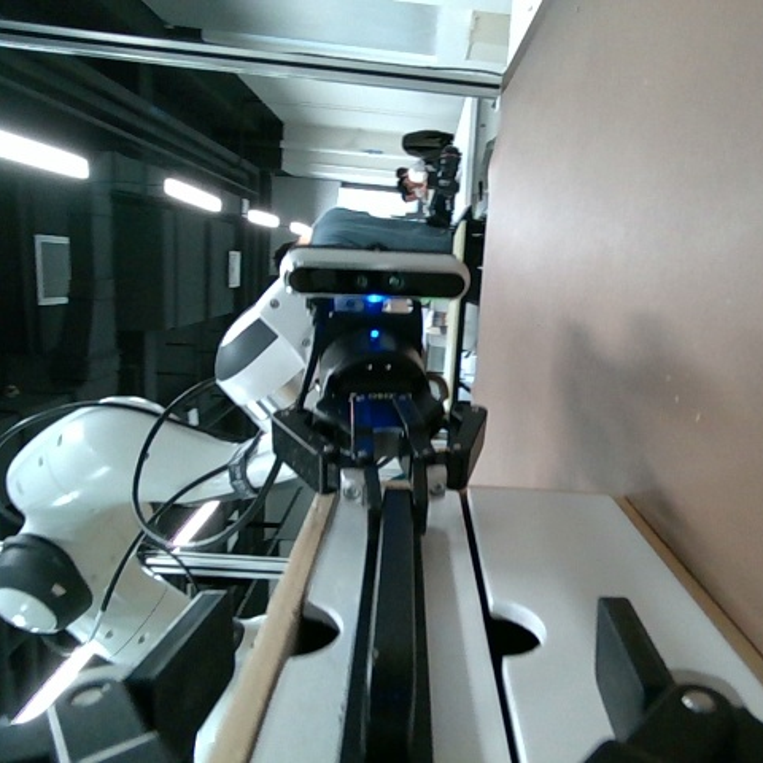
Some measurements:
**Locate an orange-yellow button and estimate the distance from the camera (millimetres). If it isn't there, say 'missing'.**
missing

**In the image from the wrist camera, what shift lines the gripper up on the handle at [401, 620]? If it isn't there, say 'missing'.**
Just 8 mm left and 19 mm down.

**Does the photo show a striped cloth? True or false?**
False

